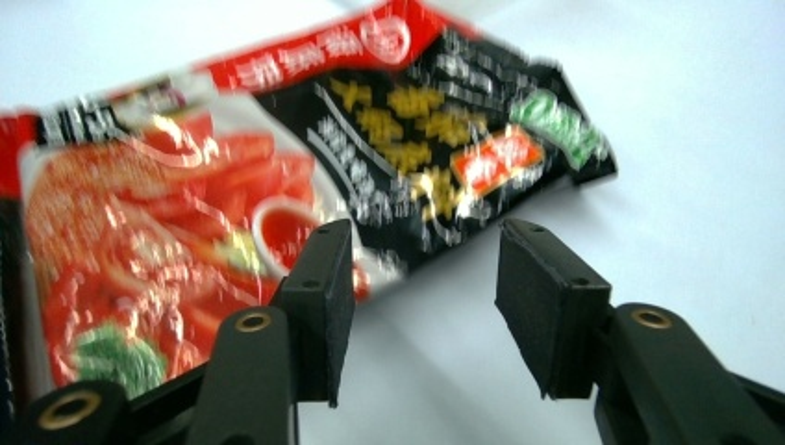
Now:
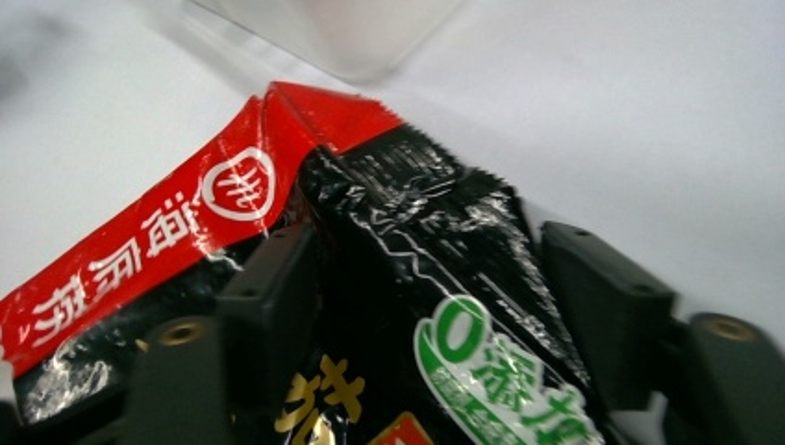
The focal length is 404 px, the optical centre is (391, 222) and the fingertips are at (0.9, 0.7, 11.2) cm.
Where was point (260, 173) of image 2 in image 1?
[399, 38]
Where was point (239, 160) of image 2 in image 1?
[386, 28]
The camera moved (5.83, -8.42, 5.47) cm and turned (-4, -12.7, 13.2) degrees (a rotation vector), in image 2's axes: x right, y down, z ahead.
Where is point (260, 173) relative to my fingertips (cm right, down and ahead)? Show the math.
Same point in image 1: (399, 38)
Lens distortion: small
With the camera's turn undone = (399, 38) rotated by (4, 12.7, -13.2) degrees = (443, -8)
Disparity in x = 443 - 260 = 183 px
Pixels from centre = 443 - 391 = 52 px
Depth = (focal length · move right - pixels from centre · move ahead) / disparity = (404 · 5.83 - 52 · 5.47) / 183 = (2355.32 - 284.44) / 183 = 2070.88 / 183 = 11.3 cm
Right of the camera = (x - centre x) · depth / focal length = (260 - 391) · 11.3 / 404 = -3.7 cm
Down from the camera = (y - centre y) · depth / focal length = (173 - 222) · 11.3 / 404 = -1.4 cm
Offset = (right, down, depth) - fingertips = (-3.7, -1.4, 11.3) - (0.9, 0.7, 11.2) = (-4.6, -2.1, 0.1) cm
If I closed now, would that point be between the fingertips? no
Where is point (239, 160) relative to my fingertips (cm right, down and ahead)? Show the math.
Same point in image 1: (386, 28)
Lens distortion: small
With the camera's turn undone = (386, 28) rotated by (4, 12.7, -13.2) degrees = (427, -14)
Disparity in x = 427 - 239 = 188 px
Pixels from centre = 427 - 391 = 36 px
Depth = (focal length · move right - pixels from centre · move ahead) / disparity = (404 · 5.83 - 36 · 5.47) / 188 = (2355.32 - 196.92) / 188 = 2158.4 / 188 = 11.5 cm
Right of the camera = (x - centre x) · depth / focal length = (239 - 391) · 11.5 / 404 = -4.3 cm
Down from the camera = (y - centre y) · depth / focal length = (160 - 222) · 11.5 / 404 = -1.8 cm
Offset = (right, down, depth) - fingertips = (-4.3, -1.8, 11.5) - (0.9, 0.7, 11.2) = (-5.2, -2.5, 0.3) cm
If I closed now, would that point be between the fingertips? no
